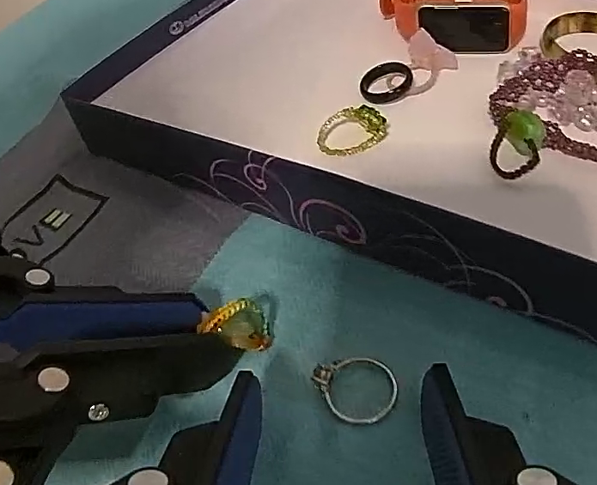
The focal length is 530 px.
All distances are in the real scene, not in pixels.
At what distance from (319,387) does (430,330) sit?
0.109 feet

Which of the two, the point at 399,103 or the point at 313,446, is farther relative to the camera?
the point at 399,103

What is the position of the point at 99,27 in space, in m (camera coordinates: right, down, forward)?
(-0.150, -0.159, 0.348)

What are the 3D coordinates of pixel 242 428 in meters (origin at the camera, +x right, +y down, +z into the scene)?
(-0.012, 0.037, 0.100)

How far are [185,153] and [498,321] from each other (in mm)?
114

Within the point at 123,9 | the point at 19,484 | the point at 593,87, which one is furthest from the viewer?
the point at 123,9

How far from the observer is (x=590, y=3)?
8.37 inches

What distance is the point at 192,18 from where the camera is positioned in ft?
0.829

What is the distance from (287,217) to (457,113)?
8.0 cm

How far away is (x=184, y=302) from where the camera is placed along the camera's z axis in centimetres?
14.2

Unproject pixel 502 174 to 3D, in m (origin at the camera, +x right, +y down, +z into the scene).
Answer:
(0.066, -0.023, 0.162)

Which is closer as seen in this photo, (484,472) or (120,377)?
(484,472)

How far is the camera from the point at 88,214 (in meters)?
0.201

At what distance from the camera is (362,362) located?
0.441 feet

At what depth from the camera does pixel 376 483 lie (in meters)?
0.113

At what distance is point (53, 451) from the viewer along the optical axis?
89 mm

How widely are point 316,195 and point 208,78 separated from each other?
13.0cm

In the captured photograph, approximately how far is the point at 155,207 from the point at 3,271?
0.259 feet

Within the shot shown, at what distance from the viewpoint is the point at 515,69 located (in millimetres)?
186

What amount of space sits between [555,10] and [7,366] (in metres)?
0.268

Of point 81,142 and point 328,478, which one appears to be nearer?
point 328,478

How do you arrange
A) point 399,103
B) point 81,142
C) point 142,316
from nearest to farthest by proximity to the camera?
point 142,316 → point 399,103 → point 81,142

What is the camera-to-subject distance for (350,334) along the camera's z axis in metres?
0.141
